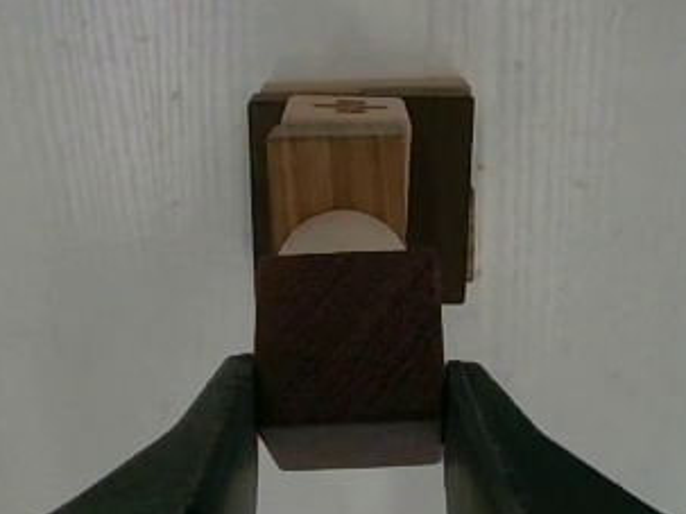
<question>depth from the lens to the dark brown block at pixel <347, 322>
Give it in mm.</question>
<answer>142 mm.</answer>
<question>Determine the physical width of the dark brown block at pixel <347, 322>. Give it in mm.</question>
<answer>29 mm.</answer>
